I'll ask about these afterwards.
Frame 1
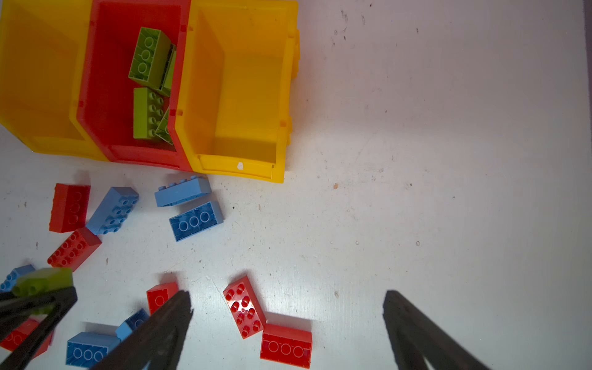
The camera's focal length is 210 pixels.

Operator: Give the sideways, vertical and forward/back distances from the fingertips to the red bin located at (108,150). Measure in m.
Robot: 0.224 metres left, 0.003 metres up and 0.198 metres forward, relative to the hand.
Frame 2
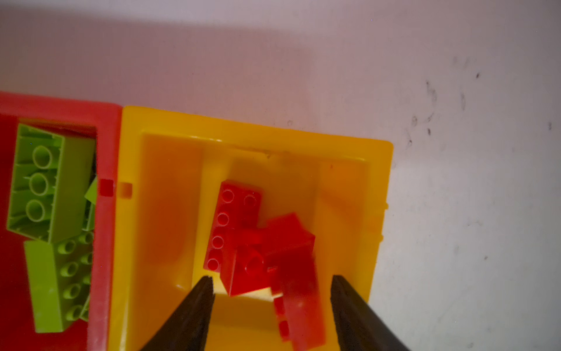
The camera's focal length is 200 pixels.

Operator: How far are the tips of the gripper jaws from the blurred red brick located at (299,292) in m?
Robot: I'd put it at 0.025 metres.
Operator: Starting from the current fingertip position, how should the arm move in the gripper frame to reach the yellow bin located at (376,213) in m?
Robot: 0.049 metres right, 0.033 metres up and 0.010 metres forward in the gripper frame.
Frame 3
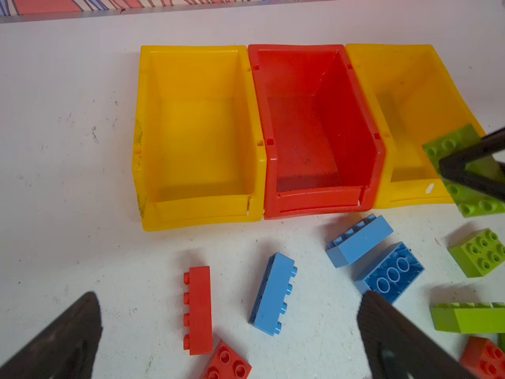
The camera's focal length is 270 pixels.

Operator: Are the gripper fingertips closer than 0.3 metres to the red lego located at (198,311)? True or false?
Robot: true
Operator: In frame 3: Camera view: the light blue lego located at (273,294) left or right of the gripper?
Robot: The answer is right.
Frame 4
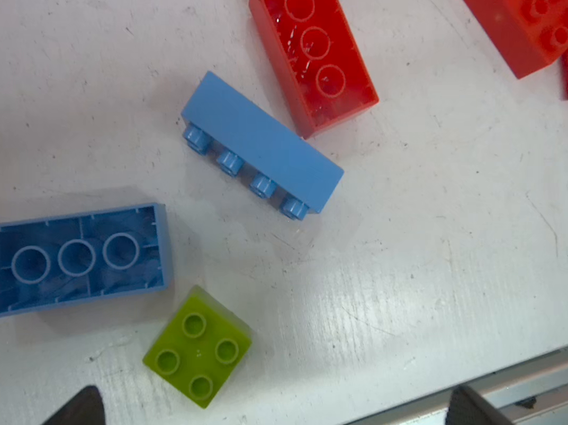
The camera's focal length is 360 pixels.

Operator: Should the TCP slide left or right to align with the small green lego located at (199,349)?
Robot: From what I can see, left.
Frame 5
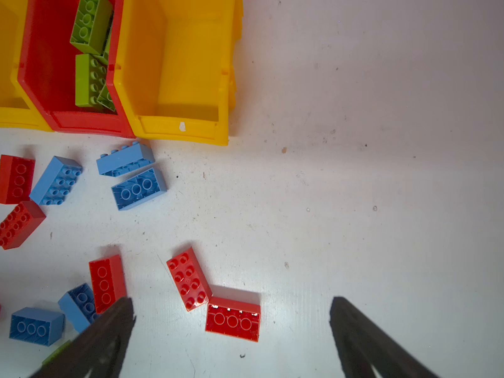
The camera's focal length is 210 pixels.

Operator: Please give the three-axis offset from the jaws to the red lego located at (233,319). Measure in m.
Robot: 0.007 metres right, 0.158 metres down and 0.099 metres forward in the hand's frame.
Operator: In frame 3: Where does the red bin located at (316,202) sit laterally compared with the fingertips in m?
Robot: Just about 0.093 metres right.
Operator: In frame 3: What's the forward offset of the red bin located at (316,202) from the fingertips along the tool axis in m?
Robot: 0.166 metres in the pointing direction.
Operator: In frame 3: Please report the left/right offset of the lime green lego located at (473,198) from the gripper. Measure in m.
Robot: 0.193 metres right to line up with the lime green lego located at (473,198).
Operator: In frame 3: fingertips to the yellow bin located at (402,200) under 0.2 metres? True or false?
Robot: false
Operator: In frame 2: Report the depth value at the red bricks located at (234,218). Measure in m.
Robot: It's 0.139 metres away.
